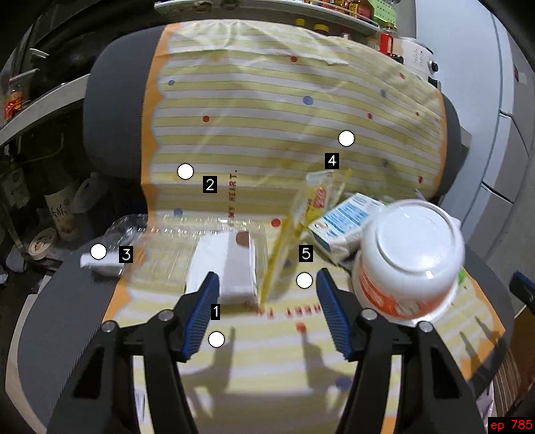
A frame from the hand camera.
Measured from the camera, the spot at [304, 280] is 235 millimeters away.
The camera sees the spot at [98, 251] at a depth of 211 millimeters.
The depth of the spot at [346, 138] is 267 millimeters.
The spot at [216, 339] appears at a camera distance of 168 millimeters.
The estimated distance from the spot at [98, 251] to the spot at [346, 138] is 388 millimeters.
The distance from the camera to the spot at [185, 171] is 276 millimeters.
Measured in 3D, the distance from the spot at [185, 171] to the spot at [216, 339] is 226 millimeters.
